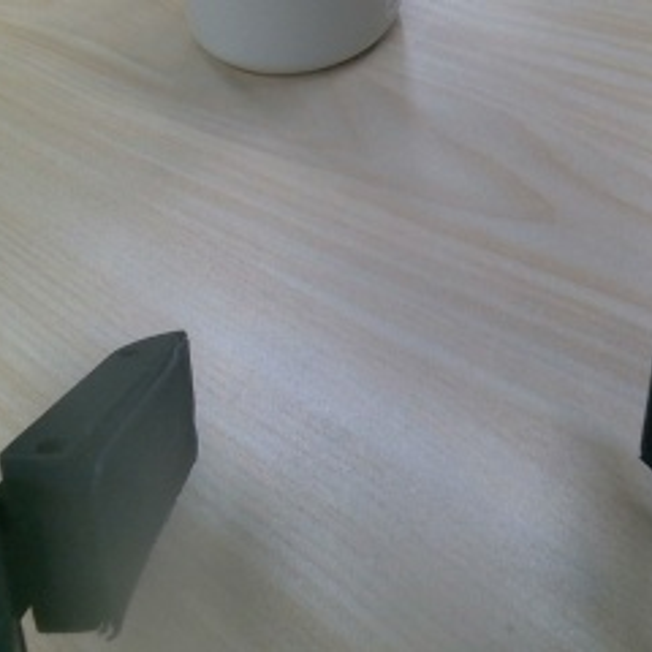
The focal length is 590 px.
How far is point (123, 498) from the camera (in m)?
0.071
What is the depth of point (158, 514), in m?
0.082
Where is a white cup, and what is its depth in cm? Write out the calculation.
Position in the image: (275, 36)
Opposite edges: (196, 36), (378, 36)
Size in the image = 378 − 196 = 182 px
Physical size ≈ 5.6 cm
Distance = focal length × physical size / size in the image = 590 × 5.6 / 182 = 18.2 cm
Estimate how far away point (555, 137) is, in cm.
16.1
